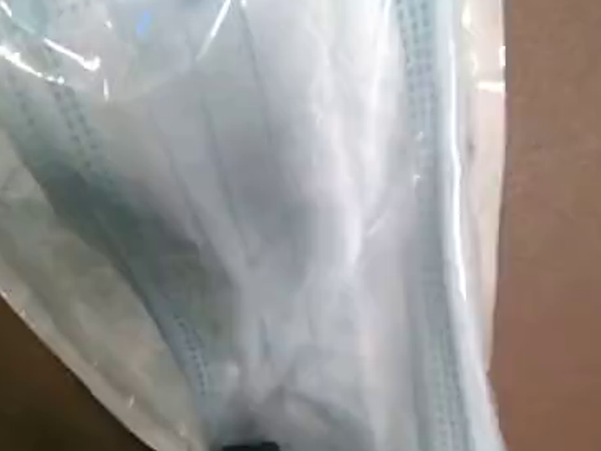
Prompt: What's the distance from my viewpoint to point x=96, y=0? Measure in cm.
Response: Roughly 14.4 cm.

Prompt: Length of the straight line joining point x=359, y=413 and point x=96, y=0? Measure in cm.
Response: About 11.6 cm.

Prompt: Point x=359, y=413 is how far from the camera? Measure in cm.
Response: 15.9 cm or so.

Prompt: For this image, determine the depth of point x=475, y=412. Measure in cm.
Response: Estimated at 16.6 cm.

Prompt: Of point x=598, y=425 and point x=331, y=221, is the latter farther from the camera? True or false?
Response: false

Prompt: Is point x=83, y=413 out past 10 cm from the camera? True or false?
Response: true

Prompt: How far is point x=414, y=160 from me, looking through this camera? Measure in cm.
Response: 15.8 cm, roughly.

